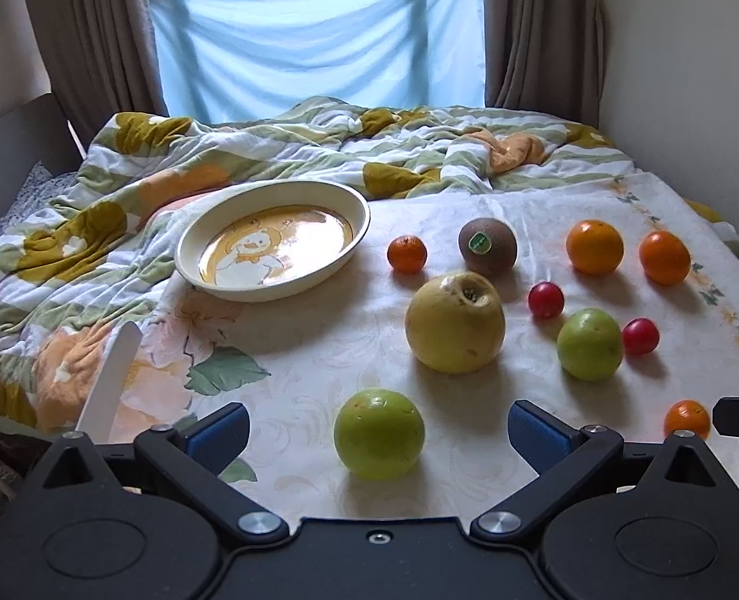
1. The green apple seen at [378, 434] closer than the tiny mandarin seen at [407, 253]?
yes
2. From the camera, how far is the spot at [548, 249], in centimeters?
37.5
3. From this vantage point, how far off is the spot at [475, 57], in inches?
54.3
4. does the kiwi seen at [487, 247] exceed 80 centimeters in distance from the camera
no
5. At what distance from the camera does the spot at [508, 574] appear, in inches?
1.9
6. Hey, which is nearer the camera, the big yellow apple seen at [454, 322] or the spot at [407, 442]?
spot at [407, 442]
